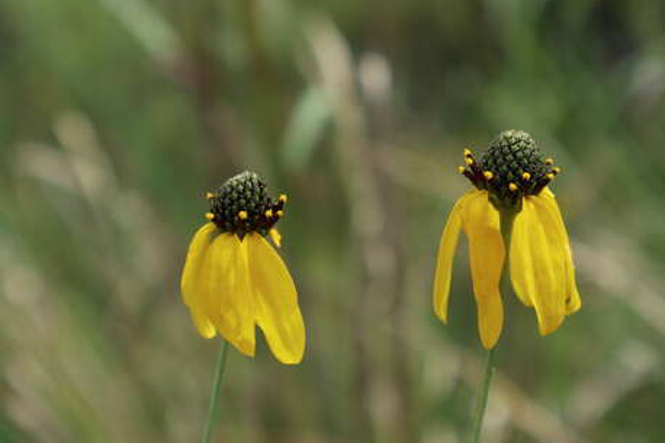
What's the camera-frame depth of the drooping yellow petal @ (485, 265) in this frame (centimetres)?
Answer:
around 19.3 centimetres
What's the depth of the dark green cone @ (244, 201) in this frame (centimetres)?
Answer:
around 20.3 centimetres
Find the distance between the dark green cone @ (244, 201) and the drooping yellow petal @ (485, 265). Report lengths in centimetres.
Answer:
around 4.3 centimetres
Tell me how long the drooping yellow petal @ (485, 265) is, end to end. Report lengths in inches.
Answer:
around 1.0 inches
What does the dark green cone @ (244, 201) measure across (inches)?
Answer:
around 0.5 inches
